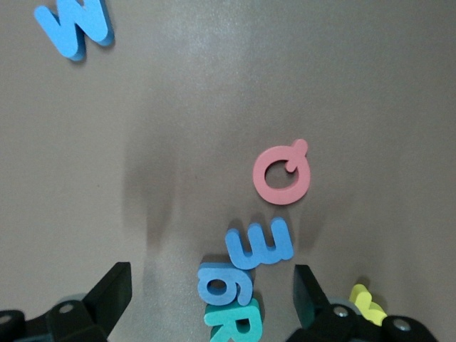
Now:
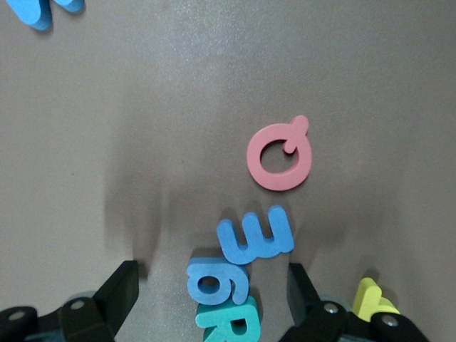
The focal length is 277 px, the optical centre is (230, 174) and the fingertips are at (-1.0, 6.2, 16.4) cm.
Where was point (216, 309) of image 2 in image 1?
[223, 309]
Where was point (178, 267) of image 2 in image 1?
[189, 271]
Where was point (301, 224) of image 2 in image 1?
[300, 234]
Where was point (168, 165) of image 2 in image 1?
[183, 180]
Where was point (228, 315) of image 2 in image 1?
[233, 315]
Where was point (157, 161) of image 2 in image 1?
[173, 176]
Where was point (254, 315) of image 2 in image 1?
[256, 316]
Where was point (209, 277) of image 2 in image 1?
[217, 280]
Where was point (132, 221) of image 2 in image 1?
[149, 229]
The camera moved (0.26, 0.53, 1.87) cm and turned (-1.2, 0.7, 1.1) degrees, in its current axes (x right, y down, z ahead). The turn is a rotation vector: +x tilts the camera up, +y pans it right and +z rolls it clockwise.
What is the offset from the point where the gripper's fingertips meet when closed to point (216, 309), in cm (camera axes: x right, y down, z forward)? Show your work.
Match in image 1: (223, 309)
Lens distortion: small
Without the rotation = (223, 309) rotated by (1.2, -0.7, -1.1) degrees = (222, 302)
Parallax in y = 302 - 309 = -7 px, too small to triangulate
Depth ≈ 14.8 cm
Right of the camera = (x - centre x) · depth / focal length = (216 - 230) · 14.8 / 277 = -0.7 cm
Down from the camera = (y - centre y) · depth / focal length = (309 - 174) · 14.8 / 277 = 7.2 cm
From the fingertips = (right, down, depth) - fingertips = (-0.7, 7.2, 14.8) - (-1.0, 6.2, 16.4) = (0.3, 1.0, -1.6) cm
Between the fingers? yes
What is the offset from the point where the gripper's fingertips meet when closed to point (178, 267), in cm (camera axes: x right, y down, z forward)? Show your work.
Match in image 1: (189, 271)
Lens distortion: small
Without the rotation = (189, 271) rotated by (1.2, -0.7, -1.1) degrees = (188, 265)
Parallax in x = 188 - 178 = 10 px
Pixels from centre = 188 - 230 = -42 px
Depth = (focal length · move right - pixels from centre · move ahead) / parallax = (277 · 0.26 - (-42) · 1.87) / 10 = (72.02 - (-78.54)) / 10 = 150.56 / 10 = 15.1 cm
Right of the camera = (x - centre x) · depth / focal length = (178 - 230) · 15.1 / 277 = -2.8 cm
Down from the camera = (y - centre y) · depth / focal length = (267 - 174) · 15.1 / 277 = 5.1 cm
From the fingertips = (right, down, depth) - fingertips = (-2.8, 5.1, 15.1) - (-1.0, 6.2, 16.4) = (-1.8, -1.1, -1.3) cm
Between the fingers? maybe
